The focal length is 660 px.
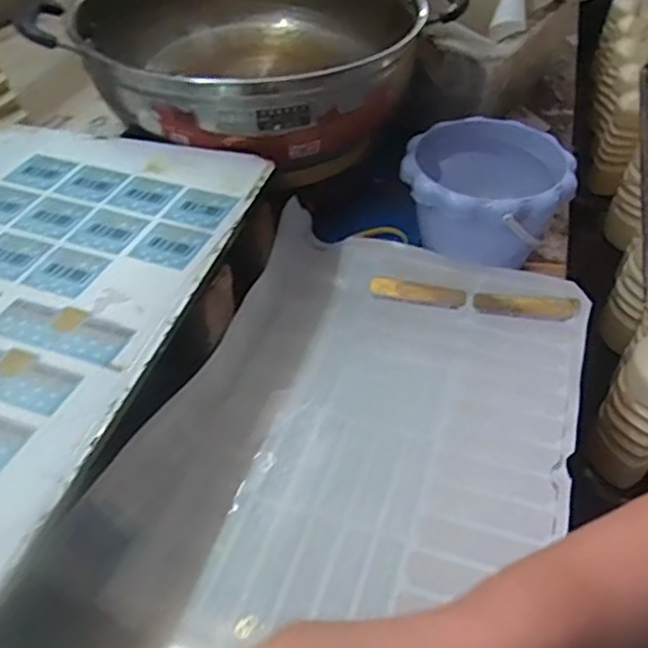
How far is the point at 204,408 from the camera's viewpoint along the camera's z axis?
0.519m

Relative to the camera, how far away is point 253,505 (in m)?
0.485

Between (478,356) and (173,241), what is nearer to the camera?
(173,241)

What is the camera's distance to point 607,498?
755mm

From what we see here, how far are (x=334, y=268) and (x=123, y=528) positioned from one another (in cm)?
32.4

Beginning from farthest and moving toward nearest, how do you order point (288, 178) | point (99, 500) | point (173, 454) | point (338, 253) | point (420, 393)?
point (338, 253) > point (288, 178) > point (420, 393) > point (173, 454) > point (99, 500)

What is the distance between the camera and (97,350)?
1.398 ft

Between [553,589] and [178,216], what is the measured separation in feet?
1.236

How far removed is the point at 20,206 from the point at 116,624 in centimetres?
32.8

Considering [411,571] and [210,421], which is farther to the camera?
[210,421]

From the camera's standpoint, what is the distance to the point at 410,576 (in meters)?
0.441

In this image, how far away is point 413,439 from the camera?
0.518 m

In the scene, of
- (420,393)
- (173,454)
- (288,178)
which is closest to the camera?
(173,454)

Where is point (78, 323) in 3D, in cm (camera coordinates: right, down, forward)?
(-16.0, 0.0, 44.5)

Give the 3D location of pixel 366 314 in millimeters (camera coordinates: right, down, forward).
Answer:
(41, -9, 623)

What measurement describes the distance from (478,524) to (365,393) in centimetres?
14.3

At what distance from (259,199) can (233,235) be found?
0.200ft

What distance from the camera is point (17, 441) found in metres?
0.382

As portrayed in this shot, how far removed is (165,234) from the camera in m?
0.504

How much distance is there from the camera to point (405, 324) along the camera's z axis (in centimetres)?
60.9

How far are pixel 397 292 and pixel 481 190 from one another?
0.467 ft

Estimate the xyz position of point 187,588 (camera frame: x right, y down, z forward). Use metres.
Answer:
(-0.092, 0.179, 0.447)

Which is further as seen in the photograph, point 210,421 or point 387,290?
point 387,290
